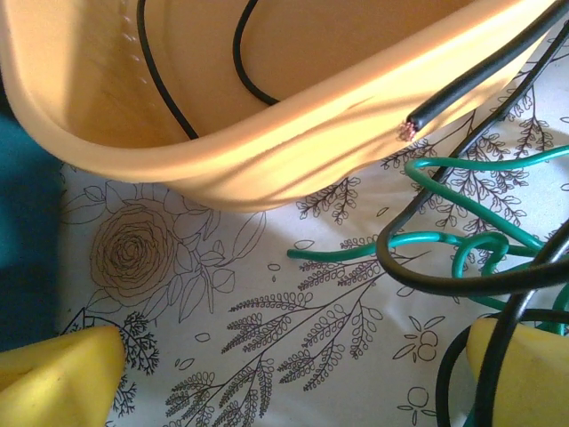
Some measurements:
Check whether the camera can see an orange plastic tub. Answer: yes
